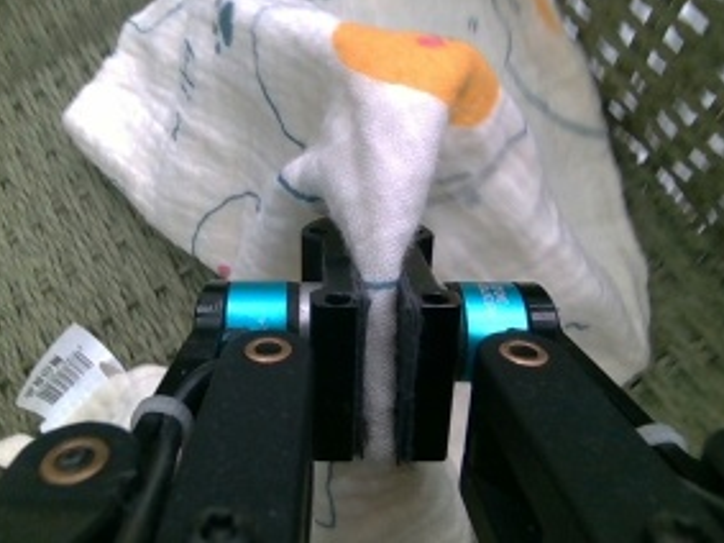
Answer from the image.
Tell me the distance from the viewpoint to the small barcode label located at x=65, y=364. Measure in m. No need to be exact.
0.18
